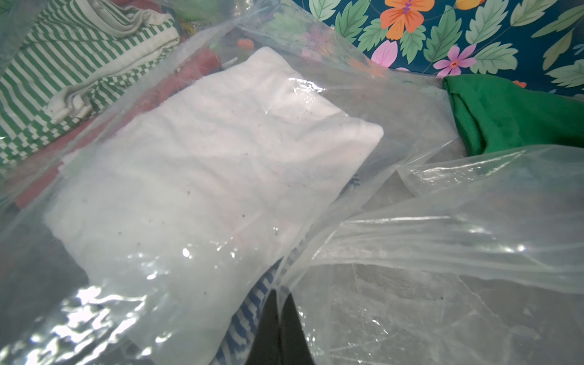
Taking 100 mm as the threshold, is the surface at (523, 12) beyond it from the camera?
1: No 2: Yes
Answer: 2
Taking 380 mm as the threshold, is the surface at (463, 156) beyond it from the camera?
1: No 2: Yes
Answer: 1
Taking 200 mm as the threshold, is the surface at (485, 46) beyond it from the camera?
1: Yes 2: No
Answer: 1
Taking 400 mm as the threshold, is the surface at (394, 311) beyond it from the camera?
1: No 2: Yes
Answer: 1
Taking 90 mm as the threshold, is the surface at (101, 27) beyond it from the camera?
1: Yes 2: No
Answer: 1
